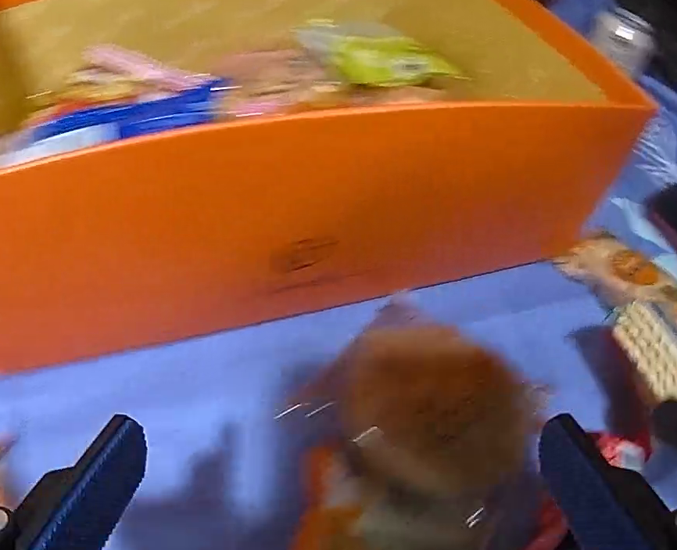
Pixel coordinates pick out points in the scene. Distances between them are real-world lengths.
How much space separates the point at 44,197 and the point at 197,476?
123 millimetres

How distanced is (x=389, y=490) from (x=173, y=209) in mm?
122

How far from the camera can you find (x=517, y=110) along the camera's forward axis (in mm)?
157

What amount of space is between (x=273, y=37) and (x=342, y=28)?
5.6cm

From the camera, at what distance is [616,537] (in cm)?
6.6

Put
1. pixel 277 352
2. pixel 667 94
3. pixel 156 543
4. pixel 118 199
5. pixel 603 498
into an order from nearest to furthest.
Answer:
pixel 603 498, pixel 118 199, pixel 156 543, pixel 277 352, pixel 667 94

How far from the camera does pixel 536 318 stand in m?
0.245

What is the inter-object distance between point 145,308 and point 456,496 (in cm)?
13.8

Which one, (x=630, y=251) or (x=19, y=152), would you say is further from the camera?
(x=630, y=251)

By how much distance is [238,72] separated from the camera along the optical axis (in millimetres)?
304

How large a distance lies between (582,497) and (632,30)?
47.0 cm

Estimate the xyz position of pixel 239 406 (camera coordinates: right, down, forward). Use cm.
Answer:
(-4.3, 5.6, 20.0)

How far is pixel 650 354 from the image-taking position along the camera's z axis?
0.177m

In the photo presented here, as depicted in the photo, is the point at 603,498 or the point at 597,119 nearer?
the point at 603,498

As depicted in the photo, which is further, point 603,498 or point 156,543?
point 156,543

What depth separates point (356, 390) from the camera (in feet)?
0.587

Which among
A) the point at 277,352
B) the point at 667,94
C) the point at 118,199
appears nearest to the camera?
the point at 118,199

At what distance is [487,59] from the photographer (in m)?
0.301

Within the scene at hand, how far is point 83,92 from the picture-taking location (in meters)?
0.230

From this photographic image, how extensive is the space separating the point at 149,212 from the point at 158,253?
20 millimetres

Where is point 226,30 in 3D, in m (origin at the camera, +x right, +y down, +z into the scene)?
(-0.080, -0.173, 0.305)

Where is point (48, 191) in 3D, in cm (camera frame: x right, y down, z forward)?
(-8.5, -2.5, 12.1)

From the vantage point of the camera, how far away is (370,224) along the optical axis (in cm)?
18.6
